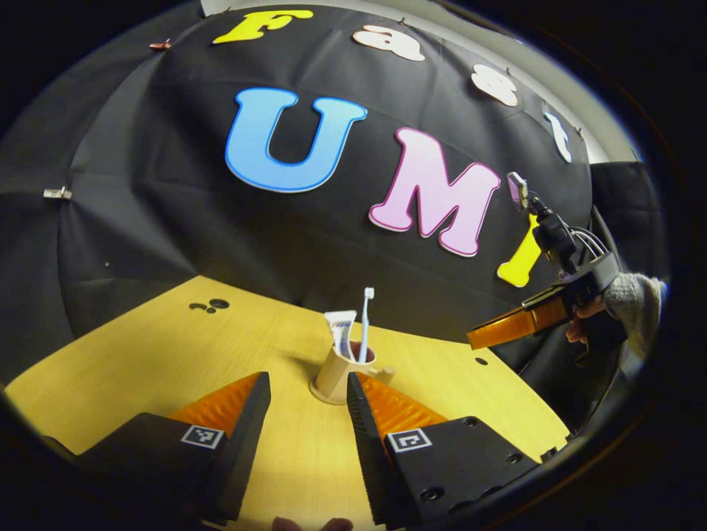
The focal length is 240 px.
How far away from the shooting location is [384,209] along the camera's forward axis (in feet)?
1.892

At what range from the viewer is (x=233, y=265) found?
62.1 centimetres

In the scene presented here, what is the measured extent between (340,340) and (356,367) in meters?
0.055

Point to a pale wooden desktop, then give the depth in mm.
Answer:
(152, 355), 255 mm

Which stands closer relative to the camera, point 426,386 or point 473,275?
point 426,386

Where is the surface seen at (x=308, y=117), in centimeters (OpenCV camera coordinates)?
(-9.0, -41.2, 46.6)

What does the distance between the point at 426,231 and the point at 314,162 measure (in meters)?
0.346

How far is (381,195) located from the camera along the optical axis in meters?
0.565

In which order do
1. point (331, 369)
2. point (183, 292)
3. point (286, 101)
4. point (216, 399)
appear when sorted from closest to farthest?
point (216, 399) < point (331, 369) < point (286, 101) < point (183, 292)

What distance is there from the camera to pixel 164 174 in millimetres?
450

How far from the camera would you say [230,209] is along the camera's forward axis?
54.0 centimetres

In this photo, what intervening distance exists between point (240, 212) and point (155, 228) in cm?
27.7

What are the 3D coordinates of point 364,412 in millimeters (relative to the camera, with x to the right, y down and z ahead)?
(9, 82, 97)

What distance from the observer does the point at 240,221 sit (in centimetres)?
56.2

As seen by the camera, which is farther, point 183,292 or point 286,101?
point 183,292

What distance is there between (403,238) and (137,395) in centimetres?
67.4

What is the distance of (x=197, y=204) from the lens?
0.514m

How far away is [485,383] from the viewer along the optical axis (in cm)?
53.1

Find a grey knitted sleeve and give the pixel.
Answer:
(634, 299)
